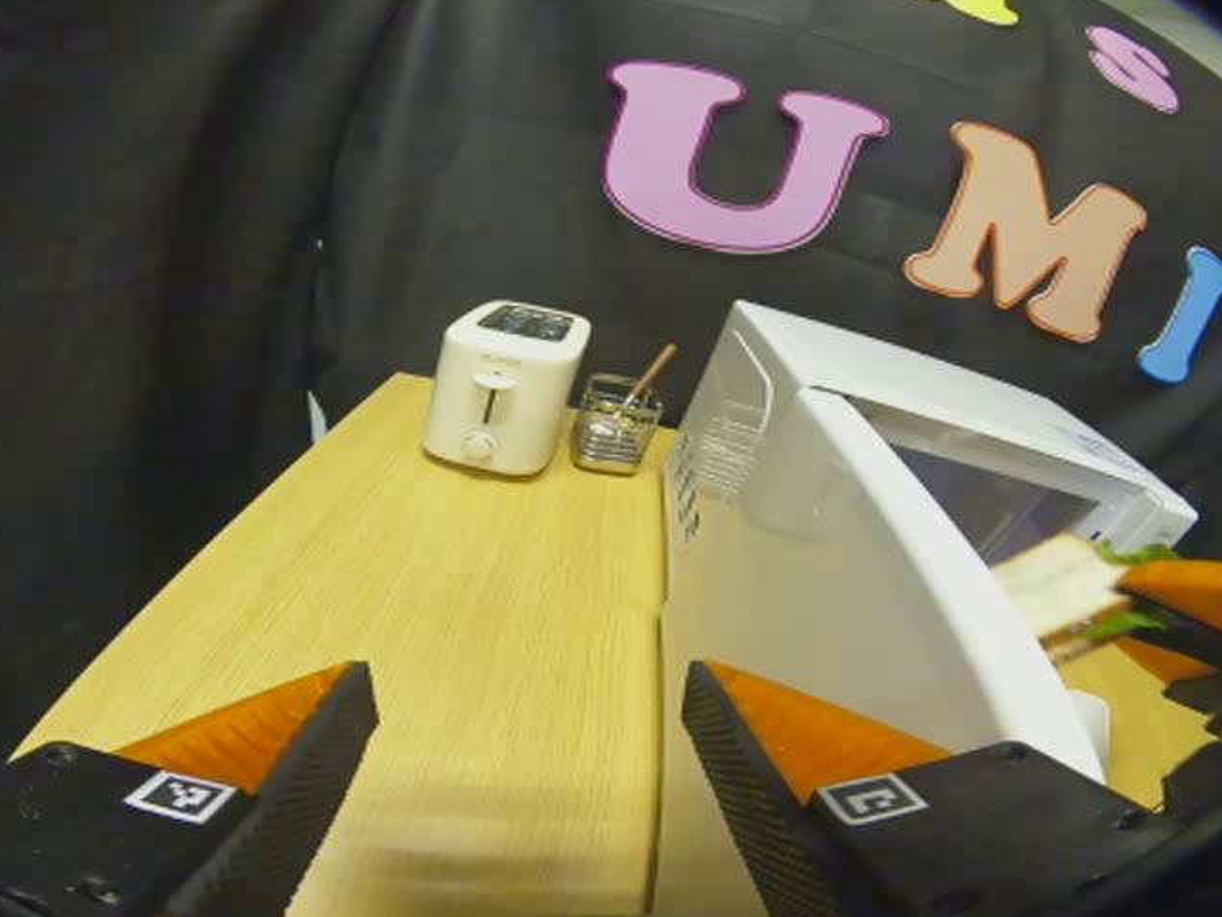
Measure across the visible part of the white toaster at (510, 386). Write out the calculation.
Actual size ≈ 12.4 cm
Edge pixels: (436, 368), (567, 401)
Size in pixels = √((567 − 436)² + (401 − 368)²) = 135 px
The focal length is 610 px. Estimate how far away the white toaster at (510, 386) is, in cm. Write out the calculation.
Depth = focal length × actual size ÷ size in pixels = 610 × 12.4 ÷ 135 = 56.0 cm
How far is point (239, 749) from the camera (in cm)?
9.3
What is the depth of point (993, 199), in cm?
53.6
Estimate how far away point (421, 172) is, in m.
0.647
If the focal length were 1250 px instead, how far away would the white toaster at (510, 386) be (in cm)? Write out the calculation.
Depth = focal length × actual size ÷ size in pixels = 1250 × 12.4 ÷ 135 = 114.8 cm
